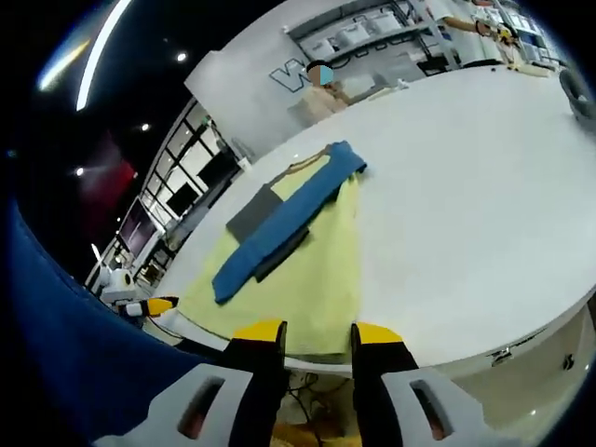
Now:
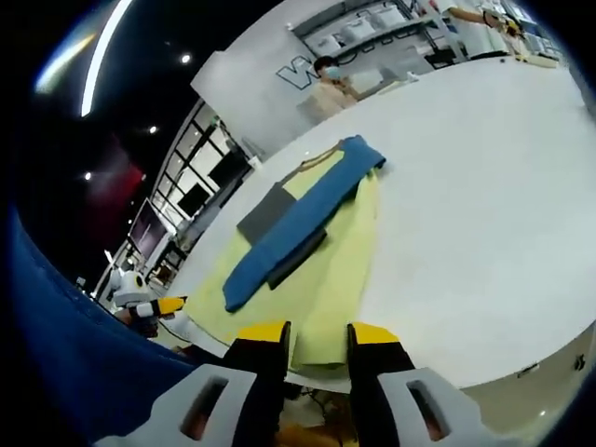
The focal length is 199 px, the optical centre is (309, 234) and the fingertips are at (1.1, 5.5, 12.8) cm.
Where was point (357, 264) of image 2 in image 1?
[337, 261]
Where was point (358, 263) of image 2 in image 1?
[339, 260]
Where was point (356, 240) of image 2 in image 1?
[337, 239]
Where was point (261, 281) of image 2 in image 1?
[248, 275]
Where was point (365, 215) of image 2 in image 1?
[345, 216]
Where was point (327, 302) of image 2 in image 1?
[312, 296]
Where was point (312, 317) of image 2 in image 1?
[299, 310]
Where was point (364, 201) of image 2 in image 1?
[345, 203]
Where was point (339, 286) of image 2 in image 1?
[323, 281]
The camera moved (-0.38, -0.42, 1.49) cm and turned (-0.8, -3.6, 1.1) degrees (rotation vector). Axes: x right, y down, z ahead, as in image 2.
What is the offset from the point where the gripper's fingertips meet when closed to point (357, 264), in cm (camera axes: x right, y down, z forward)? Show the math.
Same point in image 1: (337, 261)
Lens distortion: small
Without the rotation = (337, 261) rotated by (0.8, 3.6, -1.1) degrees = (350, 258)
Disparity in x = 350 - 357 = -7 px, too small to triangulate
Estimated depth ≈ 15.9 cm
Right of the camera = (x - centre x) × depth / focal length = (357 - 309) × 15.9 / 199 = 3.8 cm
Down from the camera = (y - centre y) × depth / focal length = (264 - 234) × 15.9 / 199 = 2.4 cm
Offset = (right, down, depth) - fingertips = (3.8, 2.4, 15.9) - (1.1, 5.5, 12.8) = (2.7, -3.1, 3.1) cm
Between the fingers? no
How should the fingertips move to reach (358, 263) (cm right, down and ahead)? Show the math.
Same point in image 1: (339, 260)
Lens distortion: small
Without the rotation = (339, 260) rotated by (0.8, 3.6, -1.1) degrees = (352, 257)
Disparity in x = 352 - 358 = -6 px, too small to triangulate
Estimated depth ≈ 15.9 cm
Right of the camera ≈ 4.1 cm
Down from the camera ≈ 2.4 cm
Offset = (right, down, depth) - fingertips = (4.1, 2.4, 15.9) - (1.1, 5.5, 12.8) = (3.0, -3.1, 3.1) cm
Between the fingers? no
